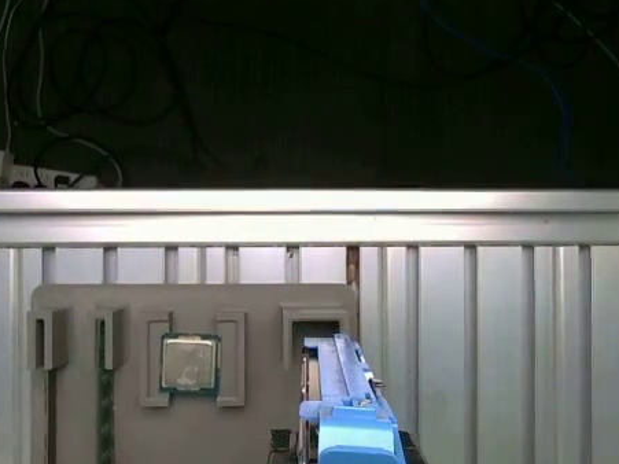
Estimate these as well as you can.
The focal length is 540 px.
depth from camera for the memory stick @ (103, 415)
32.7 cm

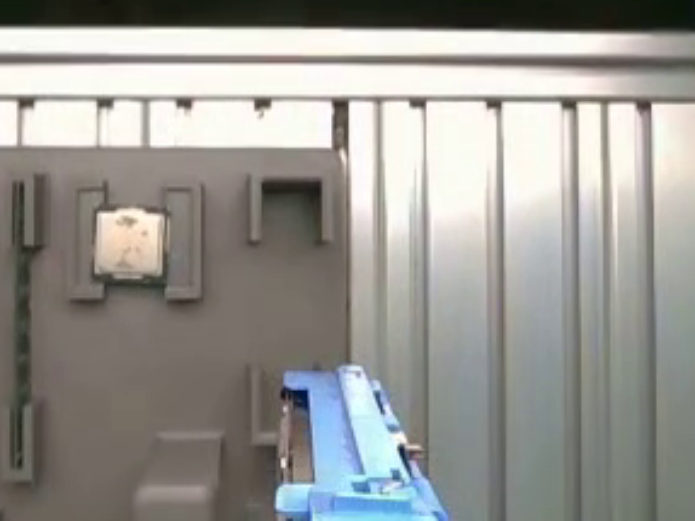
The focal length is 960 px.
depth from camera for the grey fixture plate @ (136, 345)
47.0 cm

